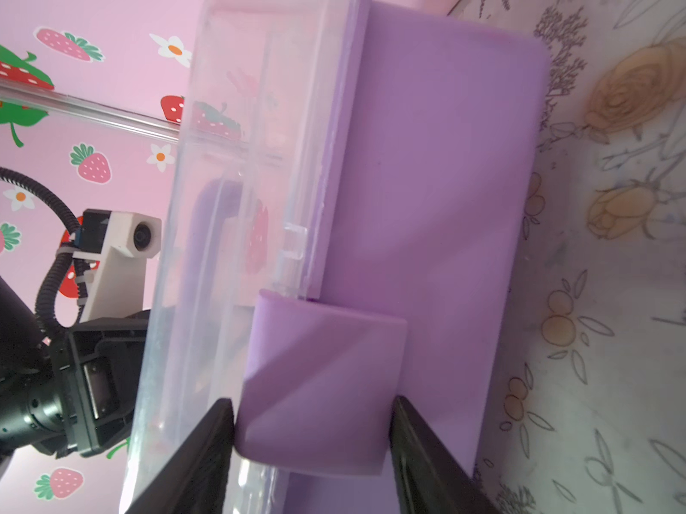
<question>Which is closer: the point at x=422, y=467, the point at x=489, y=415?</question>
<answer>the point at x=422, y=467</answer>
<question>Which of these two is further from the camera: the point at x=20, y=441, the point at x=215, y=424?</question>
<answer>the point at x=20, y=441</answer>
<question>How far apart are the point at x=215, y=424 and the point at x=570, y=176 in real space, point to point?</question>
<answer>15 cm</answer>
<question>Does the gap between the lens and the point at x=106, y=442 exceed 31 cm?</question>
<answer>no</answer>
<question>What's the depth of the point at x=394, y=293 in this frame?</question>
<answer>9 cm</answer>
